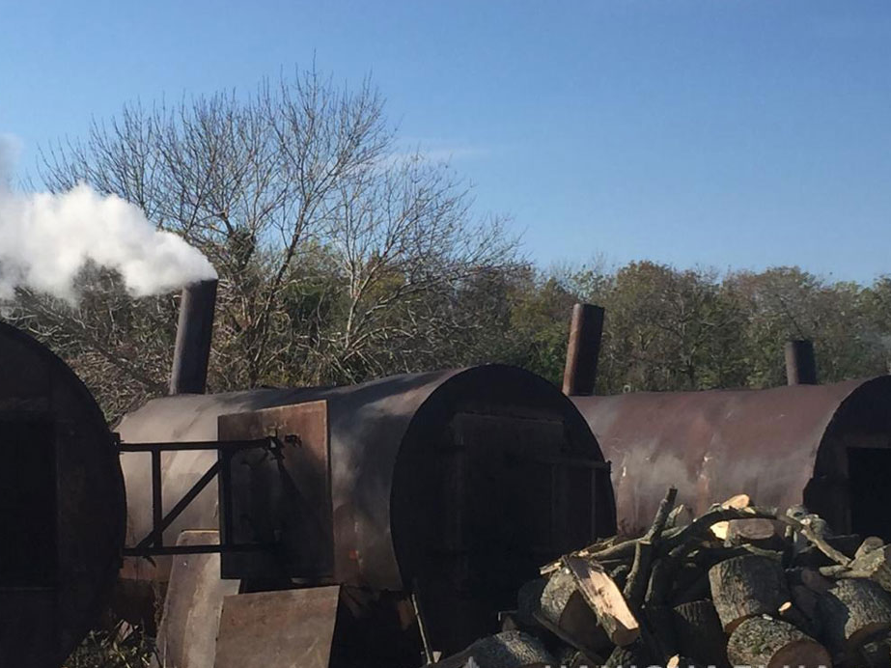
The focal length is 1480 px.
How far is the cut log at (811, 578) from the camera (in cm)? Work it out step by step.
Edges: (788, 572), (833, 585)
True size ≈ 29.2 cm
Apparent size = √((833 − 788)² + (585 − 572)²) = 47 px
Distance = focal length × true size ÷ apparent size = 1480 × 29.2 ÷ 47 = 919.5 cm
